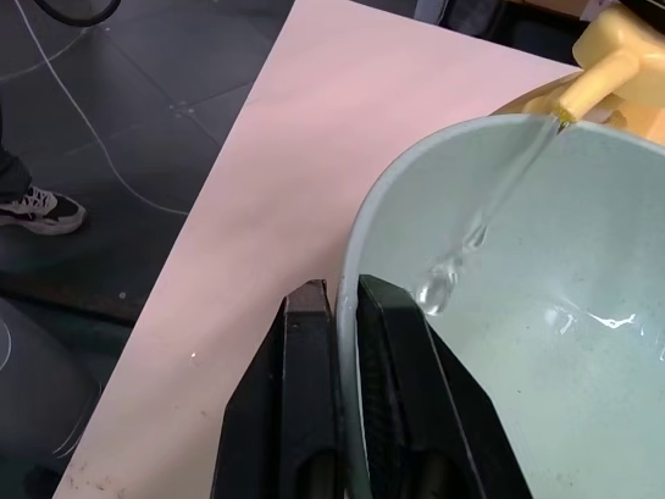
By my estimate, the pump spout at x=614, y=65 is thirteen centimetres from the camera.
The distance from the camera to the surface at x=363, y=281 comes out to nine centimetres.
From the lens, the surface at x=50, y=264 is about ninety-eight centimetres away.
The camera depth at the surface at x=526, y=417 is fourteen centimetres.
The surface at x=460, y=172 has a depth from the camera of twelve centimetres.
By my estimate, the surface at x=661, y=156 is thirteen centimetres from the camera.
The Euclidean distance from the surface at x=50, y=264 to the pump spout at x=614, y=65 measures one hundred seven centimetres.
